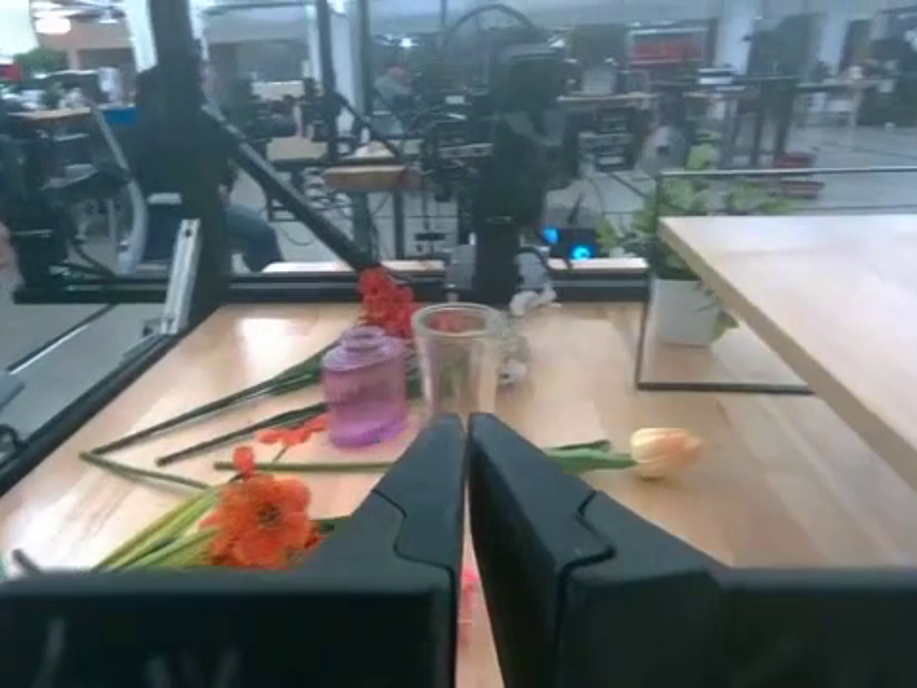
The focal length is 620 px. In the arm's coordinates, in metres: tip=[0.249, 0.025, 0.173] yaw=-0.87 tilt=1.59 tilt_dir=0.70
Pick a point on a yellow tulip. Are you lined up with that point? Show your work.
Yellow tulip: pixel (667, 448)
Going straight down, the gripper lands: below the picture
Gap right in the picture ~ 0.150 m
Gap up in the picture ~ 0.252 m
Picture right, in the arm's axes = (cos(yaw), sin(yaw)) = (cos(-0.87), sin(-0.87)) = (0.645, -0.764)
Picture up, in the arm's axes = (-sin(yaw), cos(yaw)) = (0.764, 0.645)
Move = gap right * picture right + gap up * picture up = 0.150 * (0.645, -0.764) + 0.252 * (0.764, 0.645) = (0.289, 0.048) m
Goal = tip + move = (0.249, 0.025) + (0.289, 0.048) = (0.538, 0.073) m
Distance to move = sqrt(0.289**2 + 0.048**2) = 0.293 m
Lined up (within 0.02 m)? 0.293 >= 0.02, so no
